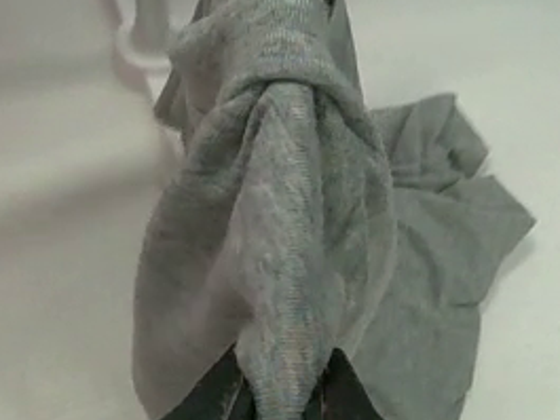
Prompt: Taking 300 mm as the threshold, is the surface at (478,55) beyond it from the camera? True or false?
Response: true

Prompt: Next, the distance between the surface at (501,5) and the surface at (58,294). Give it in millimetres. Digits only.
Response: 465

Prompt: Range to the surface at (129,115) in millimetres? Digits only.
Response: 634

Prompt: Which is the far one, the surface at (501,5) or the surface at (142,123)?
Response: surface at (501,5)

Prompt: what is distance of the surface at (341,372) to the camera
Give it in millimetres. Digits only.
Response: 125

Prompt: How far does the camera sit from the surface at (491,172) in millimetres? Digits only.
Response: 656

